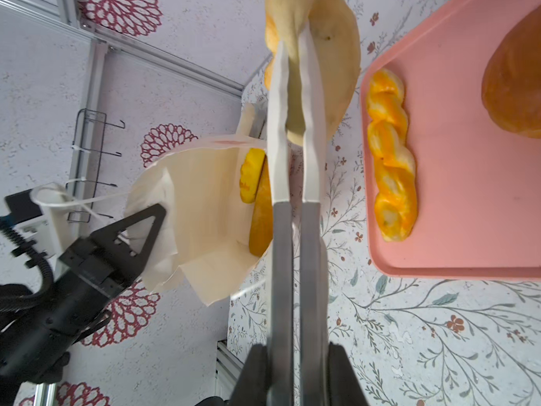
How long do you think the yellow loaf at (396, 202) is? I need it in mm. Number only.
195

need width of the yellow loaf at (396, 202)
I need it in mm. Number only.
43

